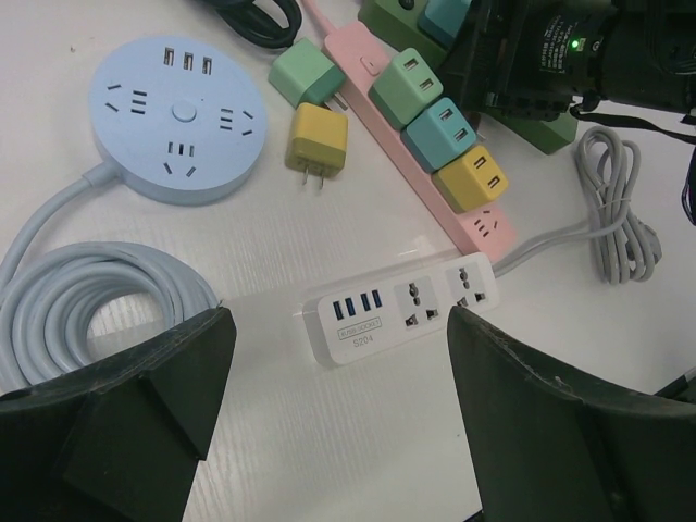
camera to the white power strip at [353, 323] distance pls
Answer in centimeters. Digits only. 29.3
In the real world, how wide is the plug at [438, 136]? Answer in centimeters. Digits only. 4.7
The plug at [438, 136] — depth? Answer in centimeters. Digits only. 31.3
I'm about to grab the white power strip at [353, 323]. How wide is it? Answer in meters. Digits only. 0.046
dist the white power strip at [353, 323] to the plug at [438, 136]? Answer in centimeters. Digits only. 15.0
